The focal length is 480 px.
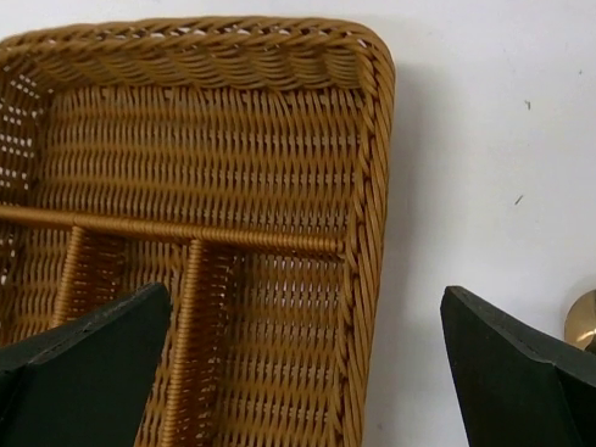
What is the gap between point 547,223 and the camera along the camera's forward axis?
0.898 feet

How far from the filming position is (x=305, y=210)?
31.5 cm

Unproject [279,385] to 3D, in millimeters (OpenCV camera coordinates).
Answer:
(-11, 102, 299)

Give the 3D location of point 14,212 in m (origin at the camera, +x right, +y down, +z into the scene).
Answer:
(-0.181, -0.007, 0.313)

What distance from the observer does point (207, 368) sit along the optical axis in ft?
0.97

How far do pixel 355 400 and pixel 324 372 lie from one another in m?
0.06

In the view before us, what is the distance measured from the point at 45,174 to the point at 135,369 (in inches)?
11.95

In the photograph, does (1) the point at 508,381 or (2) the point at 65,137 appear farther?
(2) the point at 65,137

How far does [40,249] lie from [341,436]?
26.6 centimetres

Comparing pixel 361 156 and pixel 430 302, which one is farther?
pixel 430 302

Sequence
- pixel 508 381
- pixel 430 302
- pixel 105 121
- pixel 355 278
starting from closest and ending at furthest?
pixel 508 381
pixel 355 278
pixel 430 302
pixel 105 121

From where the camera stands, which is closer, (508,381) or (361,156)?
(508,381)

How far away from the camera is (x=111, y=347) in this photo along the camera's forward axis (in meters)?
0.11

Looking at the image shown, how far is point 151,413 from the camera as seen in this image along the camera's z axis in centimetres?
32.1

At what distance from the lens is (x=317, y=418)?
0.29 metres

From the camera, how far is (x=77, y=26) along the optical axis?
0.33 metres

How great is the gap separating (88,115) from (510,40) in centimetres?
30.6

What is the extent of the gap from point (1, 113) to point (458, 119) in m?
0.32

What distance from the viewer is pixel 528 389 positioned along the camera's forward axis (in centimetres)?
8.4

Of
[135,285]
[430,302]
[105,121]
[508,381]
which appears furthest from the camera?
[105,121]

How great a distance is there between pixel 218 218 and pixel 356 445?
0.17m

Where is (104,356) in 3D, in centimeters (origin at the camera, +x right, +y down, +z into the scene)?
(-4.3, 3.0, 10.8)

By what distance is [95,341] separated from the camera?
10.4 cm
